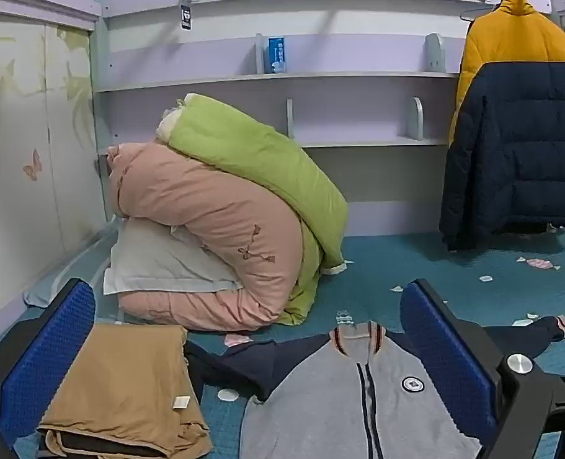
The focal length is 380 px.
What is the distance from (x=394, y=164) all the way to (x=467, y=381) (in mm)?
1361

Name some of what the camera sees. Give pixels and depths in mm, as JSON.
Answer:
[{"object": "tan garment", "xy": [124, 401], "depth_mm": 523}]

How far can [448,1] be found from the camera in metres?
1.12

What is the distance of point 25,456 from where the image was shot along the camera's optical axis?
0.48 meters

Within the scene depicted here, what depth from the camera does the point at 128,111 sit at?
4.323 feet

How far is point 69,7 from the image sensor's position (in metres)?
0.93

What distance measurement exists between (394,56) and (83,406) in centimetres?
134.9

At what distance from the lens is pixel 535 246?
3.944ft

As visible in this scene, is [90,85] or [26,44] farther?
[90,85]

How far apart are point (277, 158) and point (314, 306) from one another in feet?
1.38

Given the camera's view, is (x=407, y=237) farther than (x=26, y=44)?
Yes

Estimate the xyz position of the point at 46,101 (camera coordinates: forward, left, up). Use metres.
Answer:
(0.952, 0.726, 0.375)

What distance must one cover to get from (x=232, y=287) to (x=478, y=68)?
915mm

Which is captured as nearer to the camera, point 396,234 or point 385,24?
point 385,24

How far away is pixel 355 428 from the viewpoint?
2.016ft

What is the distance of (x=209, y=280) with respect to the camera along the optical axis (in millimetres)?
915

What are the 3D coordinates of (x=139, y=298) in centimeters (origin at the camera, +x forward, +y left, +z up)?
(88.6, 34.8, -17.8)

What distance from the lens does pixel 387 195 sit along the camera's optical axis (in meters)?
1.40
